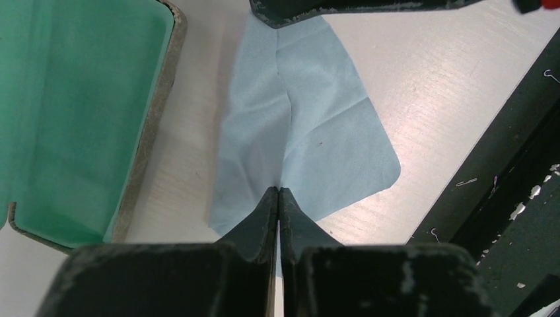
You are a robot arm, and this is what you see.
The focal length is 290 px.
### how far sideways is the light blue cloth @ (306, 143) from the tool tip
[inches] Format: JSON Count right as positive.
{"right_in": 0.6}

### How far must the end effector move forward until its tips are level with the light blue cloth @ (306, 143) (inches)? Format: JSON
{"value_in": 1.1}

